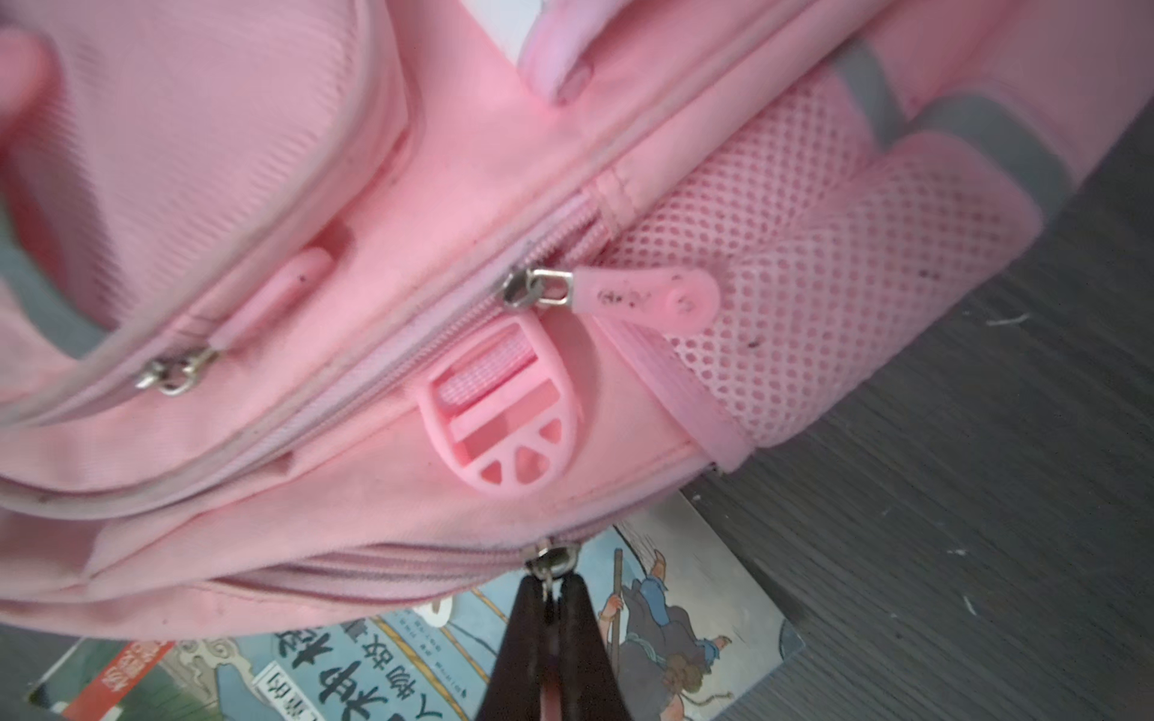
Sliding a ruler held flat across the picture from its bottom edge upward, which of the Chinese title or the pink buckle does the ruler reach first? the Chinese title
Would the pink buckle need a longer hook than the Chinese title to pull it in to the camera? no
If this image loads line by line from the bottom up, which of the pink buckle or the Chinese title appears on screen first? the Chinese title
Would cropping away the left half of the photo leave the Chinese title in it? no
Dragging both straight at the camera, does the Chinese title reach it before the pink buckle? no
